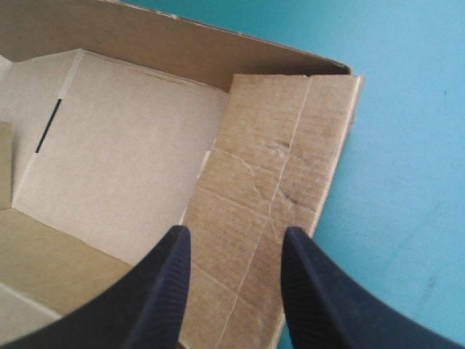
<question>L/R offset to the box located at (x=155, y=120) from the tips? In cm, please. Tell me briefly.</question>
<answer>7.3 centimetres to the left or so.</answer>
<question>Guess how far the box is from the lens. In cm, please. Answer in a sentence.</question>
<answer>The depth is 33.3 centimetres.</answer>
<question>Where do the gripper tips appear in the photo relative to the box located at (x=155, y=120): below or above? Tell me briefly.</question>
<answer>In the photo, the gripper tips are below the box located at (x=155, y=120).</answer>
